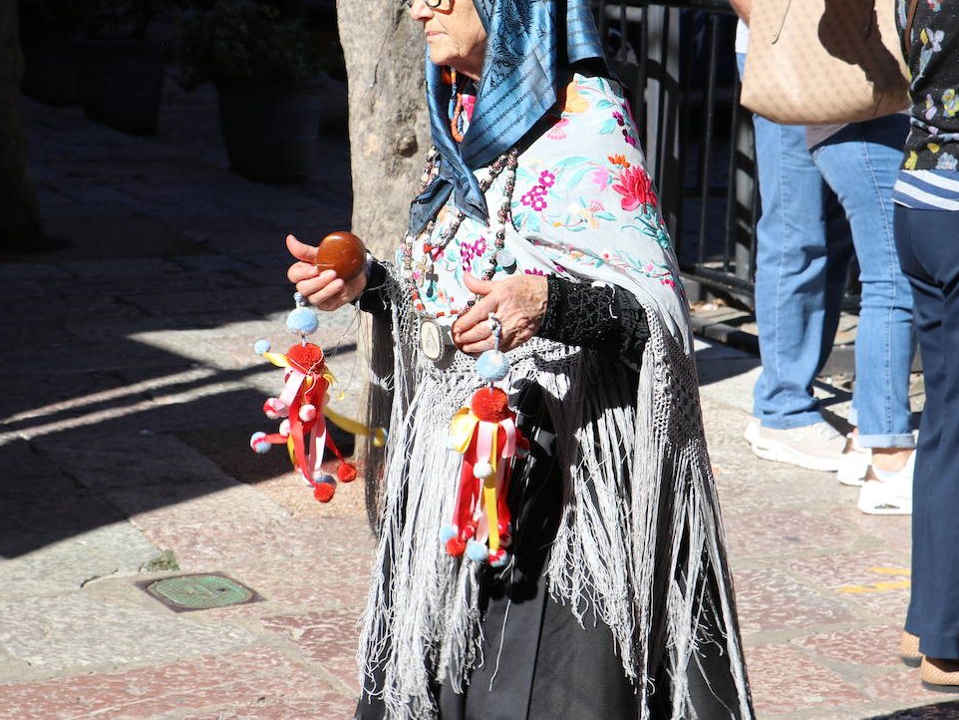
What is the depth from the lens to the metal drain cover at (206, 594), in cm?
837.9
